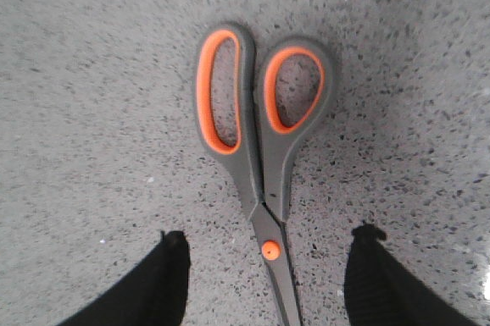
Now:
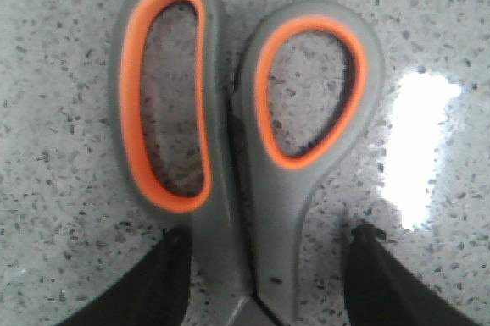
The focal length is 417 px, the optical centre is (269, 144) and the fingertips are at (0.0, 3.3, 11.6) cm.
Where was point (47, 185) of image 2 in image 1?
[165, 135]
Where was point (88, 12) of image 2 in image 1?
[189, 40]
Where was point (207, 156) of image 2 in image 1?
[239, 124]
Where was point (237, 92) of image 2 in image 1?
[256, 89]
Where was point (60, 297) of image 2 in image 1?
[169, 195]
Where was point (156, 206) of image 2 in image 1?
[213, 150]
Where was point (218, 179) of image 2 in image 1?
[244, 138]
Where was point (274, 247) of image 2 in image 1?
[274, 177]
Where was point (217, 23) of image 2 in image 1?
[246, 51]
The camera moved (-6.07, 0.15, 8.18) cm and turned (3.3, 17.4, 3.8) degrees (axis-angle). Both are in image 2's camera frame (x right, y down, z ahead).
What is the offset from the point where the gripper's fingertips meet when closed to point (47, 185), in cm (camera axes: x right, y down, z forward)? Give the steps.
Same point in image 1: (165, 135)
Lens distortion: small
Corrected for the turn = (165, 135) rotated by (-3.3, -17.4, -3.8) degrees = (15, 172)
Disparity in x = 15 - 47 = -32 px
Pixels from centre = 15 - 269 = -254 px
Depth = (focal length × move right - pixels from centre × move ahead) / disparity = (417 × (-6.07) - (-254) × 8.18) / (-32) = (-2531.19 - (-2077.72)) / (-32) = -453.47 / (-32) = 14.2 cm
Right of the camera = (x - centre x) × depth / focal length = (47 - 269) × 14.2 / 417 = -7.6 cm
Down from the camera = (y - centre y) × depth / focal length = (185 - 144) × 14.2 / 417 = 1.4 cm
Offset = (right, down, depth) - fingertips = (-7.6, 1.4, 14.2) - (0.0, 3.3, 11.6) = (-7.6, -1.9, 2.6) cm
If I closed now, would that point be between the fingertips? no
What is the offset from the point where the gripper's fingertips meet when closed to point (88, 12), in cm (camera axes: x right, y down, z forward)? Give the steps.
Same point in image 1: (189, 40)
Lens distortion: small
Corrected for the turn = (189, 40) rotated by (-3.3, -17.4, -3.8) degrees = (40, 65)
Disparity in y = 65 - 12 = 53 px
Pixels from centre = 65 - 144 = -79 px
Depth = (focal length × move down - pixels from centre × move ahead) / disparity = (417 × 0.15 - (-79) × 8.18) / 53 = (62.55 - (-646.22)) / 53 = 708.77 / 53 = 13.4 cm
Right of the camera = (x - centre x) × depth / focal length = (88 - 269) × 13.4 / 417 = -5.8 cm
Down from the camera = (y - centre y) × depth / focal length = (12 - 144) × 13.4 / 417 = -4.2 cm
Offset = (right, down, depth) - fingertips = (-5.8, -4.2, 13.4) - (0.0, 3.3, 11.6) = (-5.8, -7.5, 1.8) cm
If I closed now, would that point be between the fingertips? no
